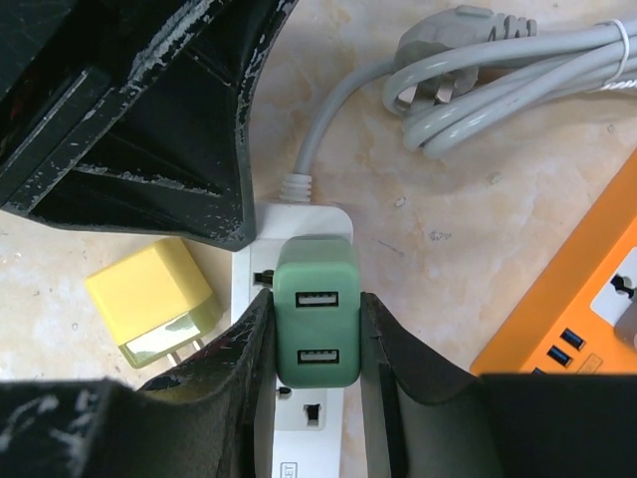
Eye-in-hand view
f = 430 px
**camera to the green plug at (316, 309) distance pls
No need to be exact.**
Around 124 millimetres

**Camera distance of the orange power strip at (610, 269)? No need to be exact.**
Around 179 millimetres

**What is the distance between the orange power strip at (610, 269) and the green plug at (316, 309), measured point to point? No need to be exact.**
Around 138 millimetres

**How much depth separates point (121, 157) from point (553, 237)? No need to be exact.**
Around 94 millimetres

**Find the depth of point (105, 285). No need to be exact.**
Around 178 millimetres

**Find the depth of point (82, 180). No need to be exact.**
Around 121 millimetres

